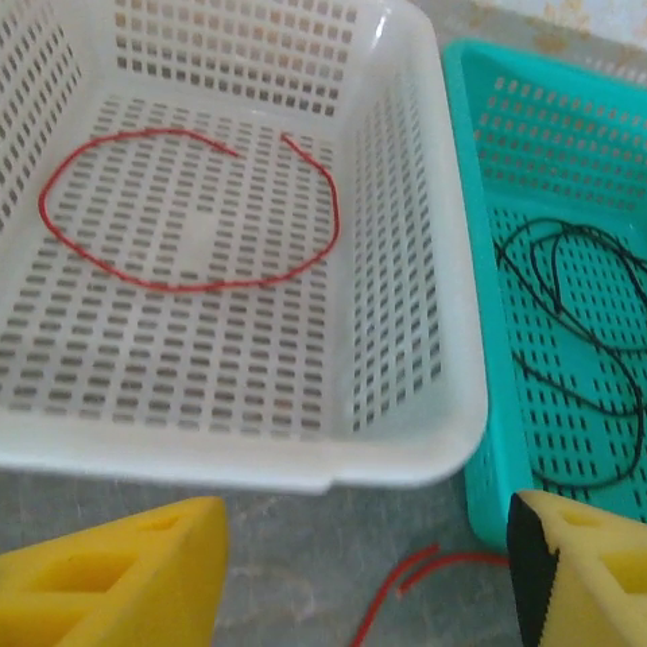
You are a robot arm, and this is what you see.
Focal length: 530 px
In this image, the teal basket near (558, 140) sits on the gripper's right.
Seen from the camera, the white basket near (340, 374) lies at a depth of 306 mm.
Compared with the jaws, the white basket near (340, 374) is off to the left.
The gripper-frame vertical offset from the gripper line to the teal basket near (558, 140) comes out to 22 mm up.
